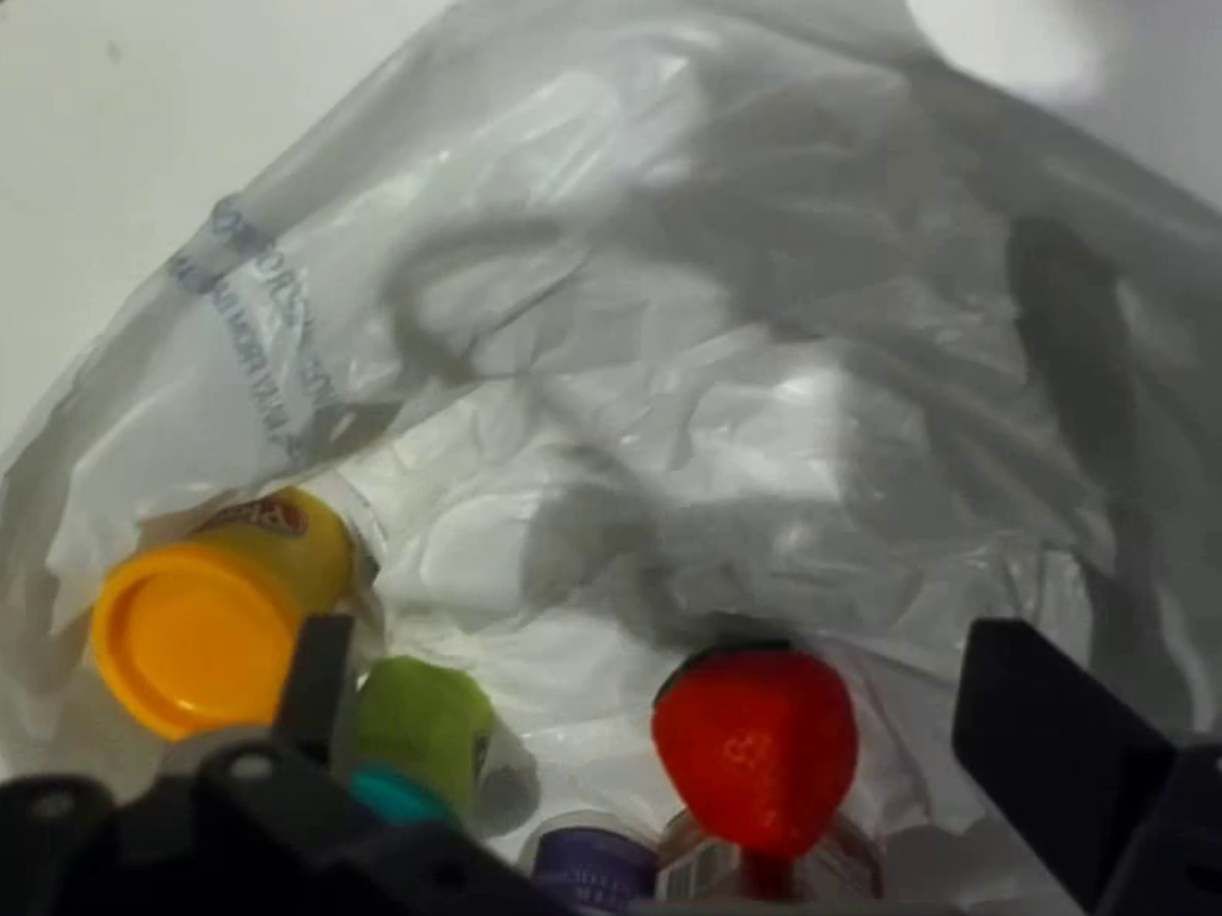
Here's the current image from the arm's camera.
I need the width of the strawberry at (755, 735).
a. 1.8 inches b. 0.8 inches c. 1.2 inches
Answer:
a
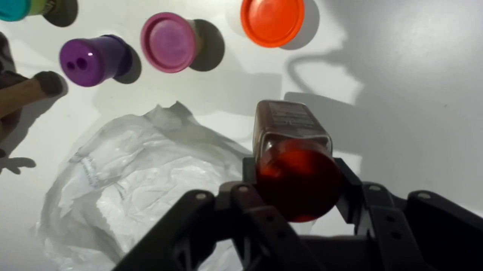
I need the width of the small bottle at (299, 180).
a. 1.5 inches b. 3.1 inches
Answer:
a
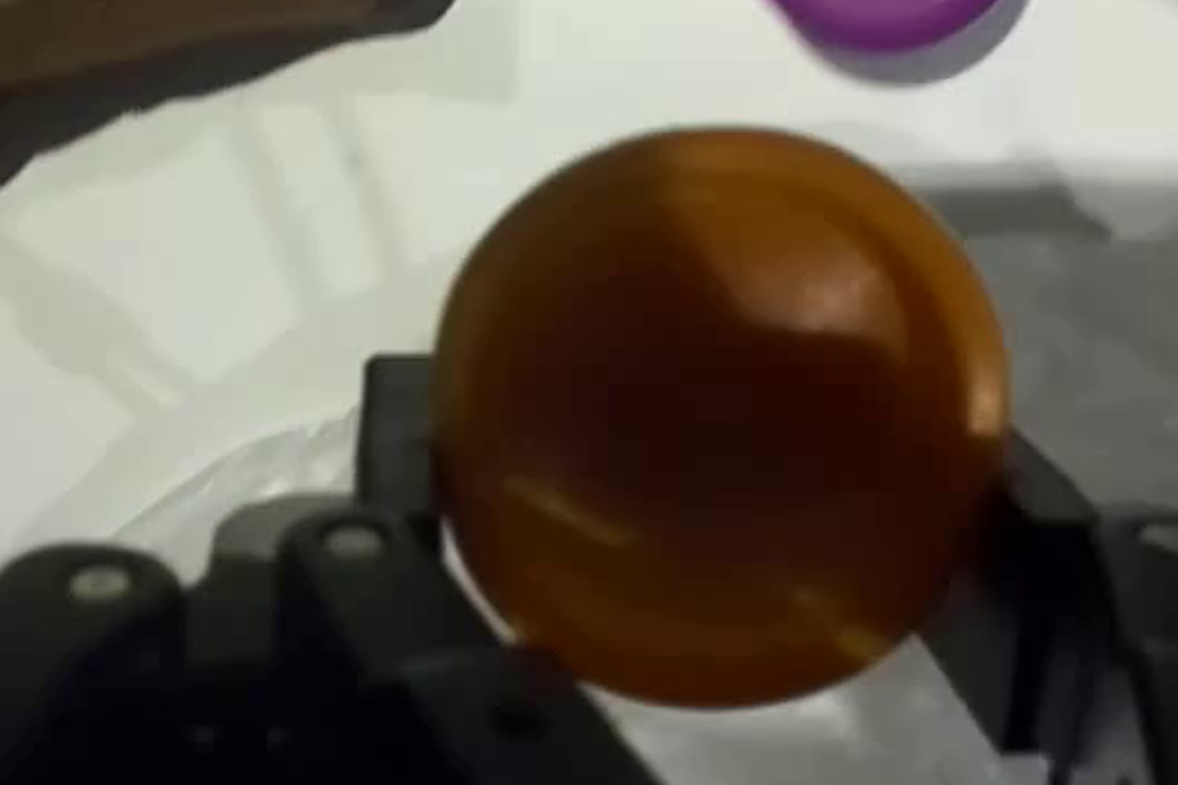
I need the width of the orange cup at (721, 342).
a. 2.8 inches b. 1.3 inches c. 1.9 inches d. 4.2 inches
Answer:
c
